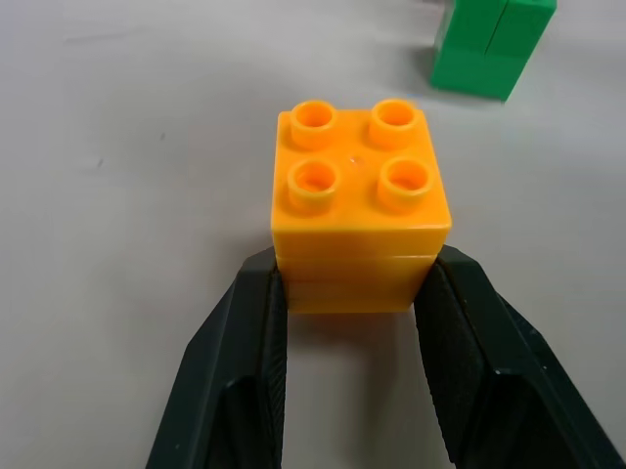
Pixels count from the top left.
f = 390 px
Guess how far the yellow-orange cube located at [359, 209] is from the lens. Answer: About 2.9 inches
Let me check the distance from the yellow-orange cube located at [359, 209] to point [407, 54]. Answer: About 5.5 inches
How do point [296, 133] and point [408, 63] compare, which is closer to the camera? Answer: Point [296, 133]
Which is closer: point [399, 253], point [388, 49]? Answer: Point [399, 253]
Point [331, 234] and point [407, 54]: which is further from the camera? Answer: Point [407, 54]
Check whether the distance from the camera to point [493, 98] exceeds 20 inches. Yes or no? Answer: No
